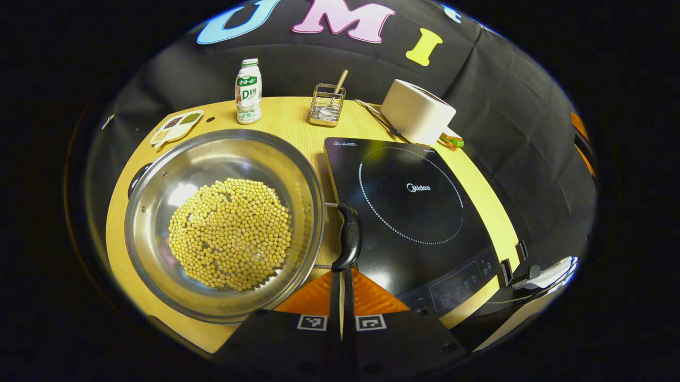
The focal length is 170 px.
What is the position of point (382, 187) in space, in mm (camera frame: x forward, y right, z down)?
(230, 59, -11)

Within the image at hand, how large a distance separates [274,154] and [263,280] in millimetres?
187

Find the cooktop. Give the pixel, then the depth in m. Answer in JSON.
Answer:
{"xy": [409, 212], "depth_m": 0.211}

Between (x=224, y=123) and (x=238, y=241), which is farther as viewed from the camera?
(x=224, y=123)

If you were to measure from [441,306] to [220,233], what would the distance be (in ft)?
0.986

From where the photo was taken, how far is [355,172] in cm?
23.9

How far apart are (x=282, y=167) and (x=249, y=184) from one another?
62 millimetres

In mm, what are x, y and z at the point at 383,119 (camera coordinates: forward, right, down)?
(520, 151, -295)

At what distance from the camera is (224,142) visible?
0.666 feet

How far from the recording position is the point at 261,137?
21.1 centimetres

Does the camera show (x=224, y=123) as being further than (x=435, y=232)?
Yes

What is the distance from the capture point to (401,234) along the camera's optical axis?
18.9 centimetres

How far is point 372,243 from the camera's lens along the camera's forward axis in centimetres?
17.5

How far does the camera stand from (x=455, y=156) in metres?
0.462

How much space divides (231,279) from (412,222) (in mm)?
241

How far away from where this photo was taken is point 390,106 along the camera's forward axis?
1.537 feet

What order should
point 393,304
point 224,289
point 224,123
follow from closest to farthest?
point 393,304 < point 224,289 < point 224,123

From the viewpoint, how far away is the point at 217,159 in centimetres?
21.1
